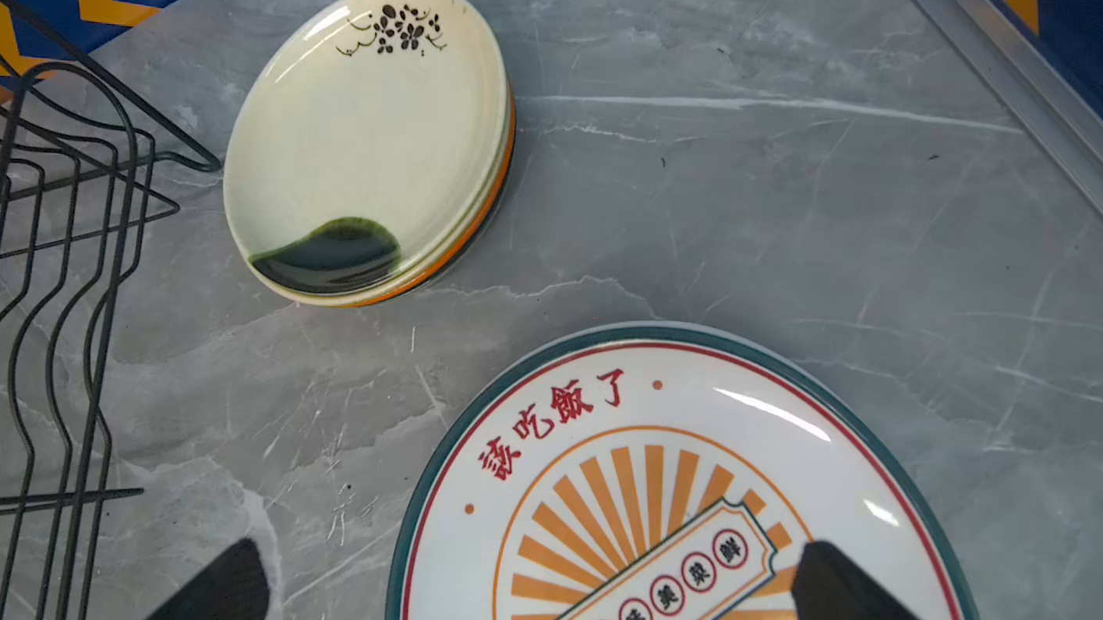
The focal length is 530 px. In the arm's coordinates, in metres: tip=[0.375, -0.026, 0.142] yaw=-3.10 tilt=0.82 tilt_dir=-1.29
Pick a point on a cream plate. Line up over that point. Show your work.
Cream plate: at (636, 477)
Spot straight below the gripper: (601, 514)
Error right in the image: about 0.014 m
Error up in the image: about 0.012 m
Image right, in the arm's axes = (cos(yaw), sin(yaw)) = (cos(-3.10), sin(-3.10)) = (-0.999, -0.042)
Image up, in the arm's axes = (-sin(yaw), cos(yaw)) = (0.042, -0.999)
Move = error right * image right + error up * image up = 0.014 * (-0.999, -0.042) + 0.012 * (0.042, -0.999) = (-0.013, -0.013) m
New position = tip + move = (0.375, -0.026) + (-0.013, -0.013) = (0.362, -0.039) m
Distance to move = sqrt((-0.013)^2 + (-0.013)^2) = 0.018 m
Lined up before moving (within 0.02 m)? 0.018 < 0.02, so yes
